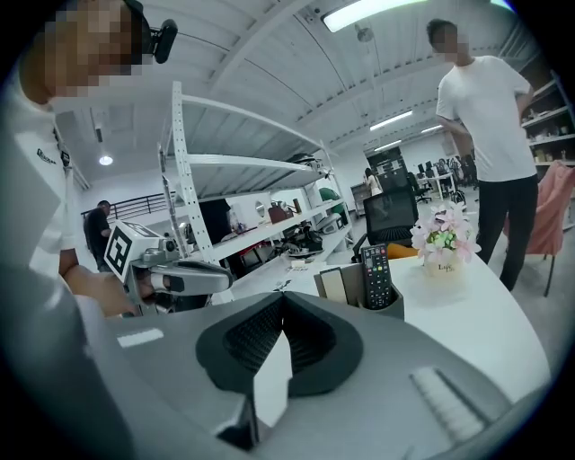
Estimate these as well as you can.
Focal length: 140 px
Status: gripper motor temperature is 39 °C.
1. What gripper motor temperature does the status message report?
The reported gripper motor temperature is 39 °C.
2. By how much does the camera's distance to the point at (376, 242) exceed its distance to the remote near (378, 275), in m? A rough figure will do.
0.9
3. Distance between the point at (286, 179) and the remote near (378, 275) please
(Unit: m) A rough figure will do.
1.4
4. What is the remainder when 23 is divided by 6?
The remainder when 23 is divided by 6 is 5.
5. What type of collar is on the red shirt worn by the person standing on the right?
The shirt worn by the person on the right is white, not red.
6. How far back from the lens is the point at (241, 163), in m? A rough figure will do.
0.7
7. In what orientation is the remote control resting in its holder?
Standing upright
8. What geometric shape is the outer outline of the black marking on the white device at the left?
Square
